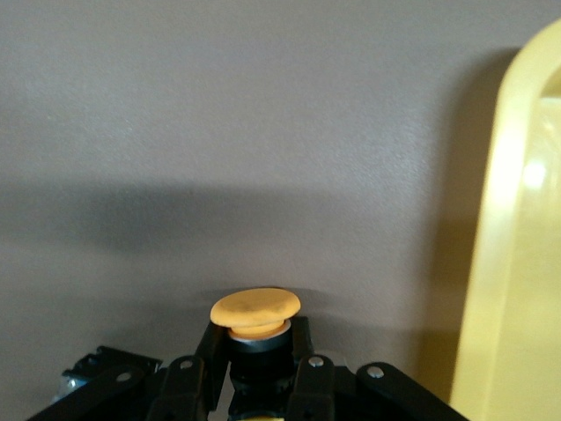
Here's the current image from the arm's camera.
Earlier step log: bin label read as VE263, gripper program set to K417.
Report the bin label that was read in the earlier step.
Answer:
VE263
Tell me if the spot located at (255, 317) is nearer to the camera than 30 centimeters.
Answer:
yes
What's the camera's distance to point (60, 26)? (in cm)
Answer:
16 centimeters
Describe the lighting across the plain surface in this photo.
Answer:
The light is dim and uneven, with soft dark shadows across the surface.
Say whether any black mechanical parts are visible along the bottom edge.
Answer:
Yes, they are.
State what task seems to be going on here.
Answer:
Unclear; no object is visibly being handled.
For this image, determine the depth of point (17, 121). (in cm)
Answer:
17 centimeters
